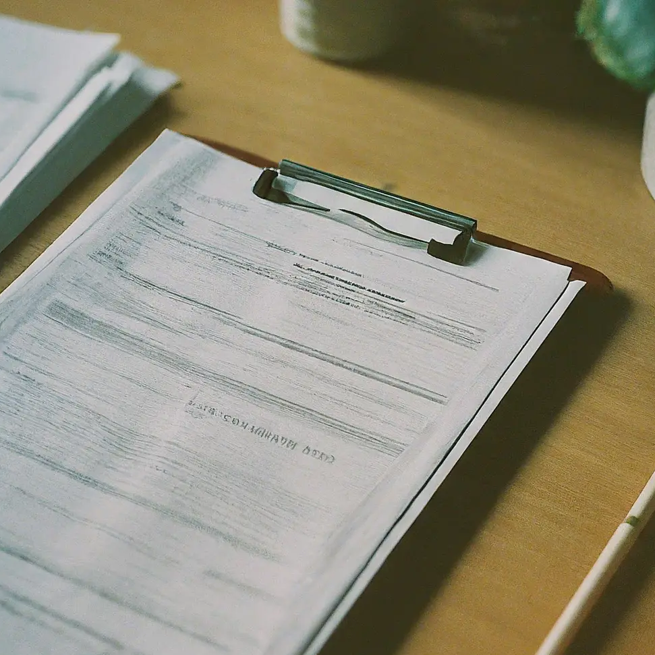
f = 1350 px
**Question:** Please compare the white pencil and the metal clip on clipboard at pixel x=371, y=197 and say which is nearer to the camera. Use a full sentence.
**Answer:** Weighing the white pencil against the metal clip on clipboard at pixel x=371, y=197 for camera distance, the nearer is the white pencil.

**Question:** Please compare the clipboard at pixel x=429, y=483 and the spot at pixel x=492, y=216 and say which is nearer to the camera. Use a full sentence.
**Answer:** Weighing the clipboard at pixel x=429, y=483 against the spot at pixel x=492, y=216 for camera distance, the nearer is the clipboard at pixel x=429, y=483.

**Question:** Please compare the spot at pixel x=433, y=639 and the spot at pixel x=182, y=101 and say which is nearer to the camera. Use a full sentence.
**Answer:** Weighing the spot at pixel x=433, y=639 against the spot at pixel x=182, y=101 for camera distance, the nearer is the spot at pixel x=433, y=639.

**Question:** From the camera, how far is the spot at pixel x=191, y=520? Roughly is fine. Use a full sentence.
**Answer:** The spot at pixel x=191, y=520 lies at roughly 50 centimeters from the camera.

